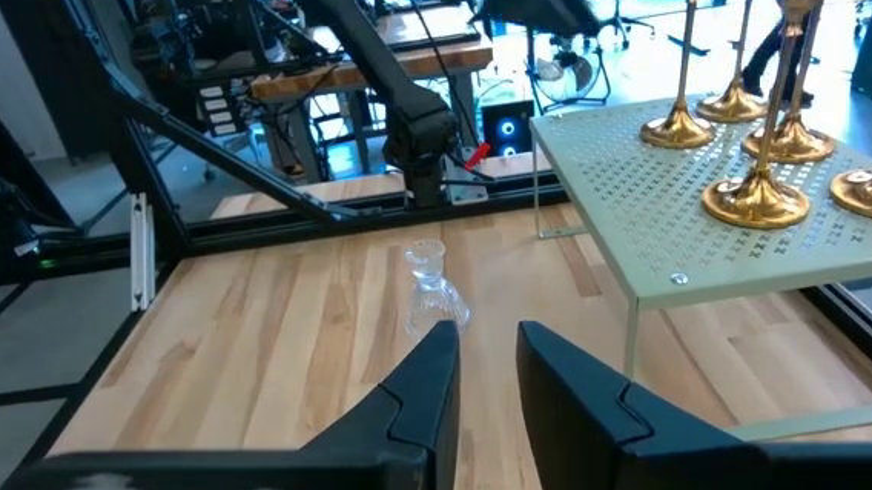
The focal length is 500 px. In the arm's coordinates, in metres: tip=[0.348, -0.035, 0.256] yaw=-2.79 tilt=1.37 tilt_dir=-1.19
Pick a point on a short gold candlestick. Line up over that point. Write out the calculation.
Short gold candlestick: pixel (802, 145)
Going straight down, the gripper lands: below the picture
Error right in the picture: about 0.257 m
Error up in the picture: about 0.300 m
Picture right, in the arm's axes = (cos(yaw), sin(yaw)) = (cos(-2.79), sin(-2.79)) = (-0.939, -0.344)
Picture up, in the arm's axes = (-sin(yaw), cos(yaw)) = (0.344, -0.939)
Move = error right * picture right + error up * picture up = 0.257 * (-0.939, -0.344) + 0.300 * (0.344, -0.939) = (-0.138, -0.370) m
Target = tip + move = (0.348, -0.035) + (-0.138, -0.370) = (0.210, -0.405) m
Distance to move = sqrt((-0.138)^2 + (-0.370)^2) = 0.395 m
Lined up already (within 0.02 m)? 0.395 >= 0.02, so no
